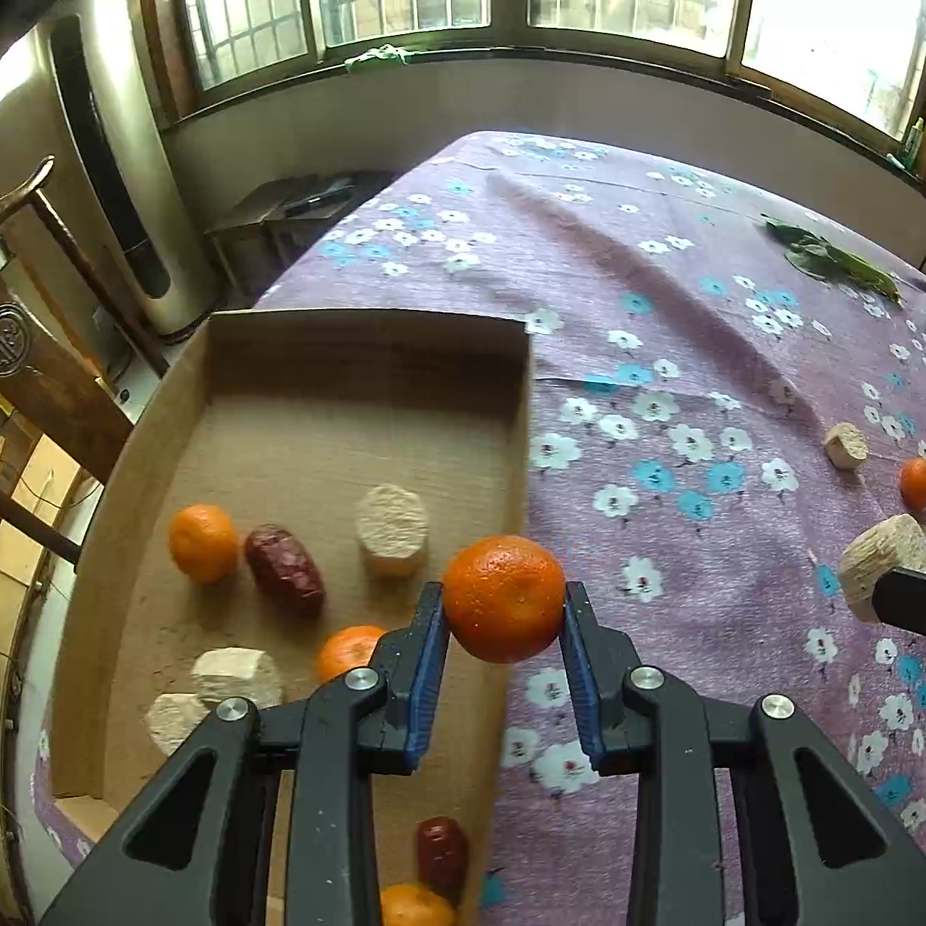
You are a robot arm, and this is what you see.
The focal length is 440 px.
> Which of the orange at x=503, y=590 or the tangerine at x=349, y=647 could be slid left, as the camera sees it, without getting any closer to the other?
the tangerine
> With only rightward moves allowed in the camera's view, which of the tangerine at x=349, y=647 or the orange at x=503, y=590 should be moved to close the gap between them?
the tangerine
